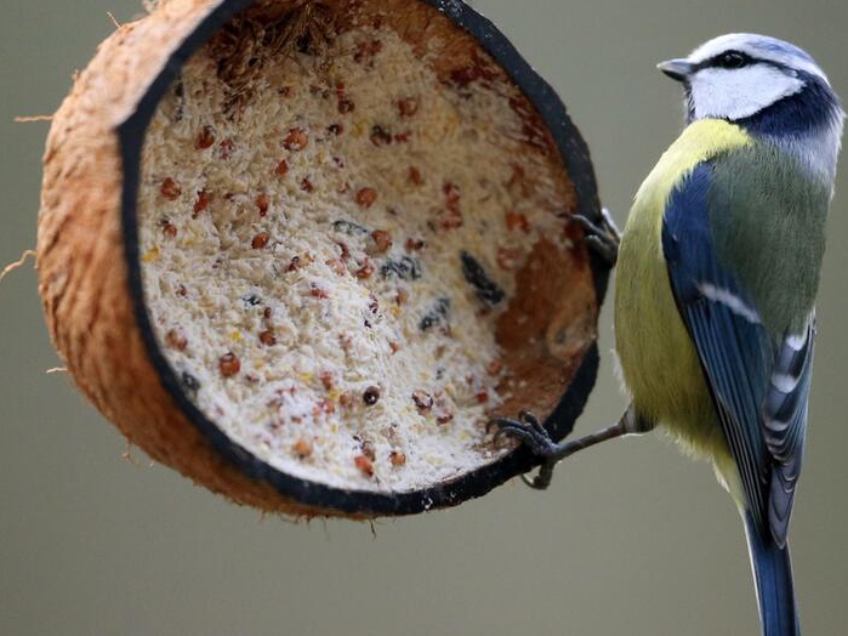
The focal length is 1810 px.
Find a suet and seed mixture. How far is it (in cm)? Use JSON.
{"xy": [342, 253], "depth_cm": 32.1}
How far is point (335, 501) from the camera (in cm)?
28.1
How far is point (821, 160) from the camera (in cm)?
36.0
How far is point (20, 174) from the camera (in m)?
0.450
